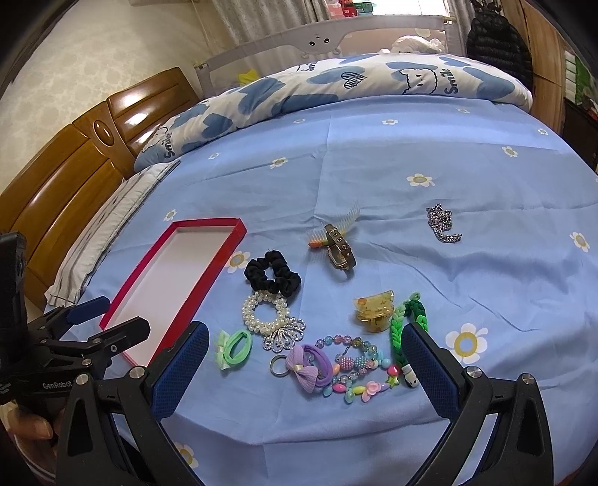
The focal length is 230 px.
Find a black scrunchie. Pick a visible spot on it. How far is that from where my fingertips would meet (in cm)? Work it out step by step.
Where the fingertips would meet: pixel (305, 320), depth ≈ 12.9 cm
Black scrunchie: pixel (287, 280), depth ≈ 26.9 cm
Ahead = object depth - fingertip depth = 26.9 - 12.9 = 14.0 cm
Right of the fingertips ≈ -2.0 cm
Down from the fingertips ≈ -0.8 cm
Total distance = √(ahead² + right² + down²) = √(14.0² + (-2.0)² + (-0.8)²) = 14.2 cm
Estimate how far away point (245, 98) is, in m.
0.78
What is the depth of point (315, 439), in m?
0.15
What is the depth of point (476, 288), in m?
0.20
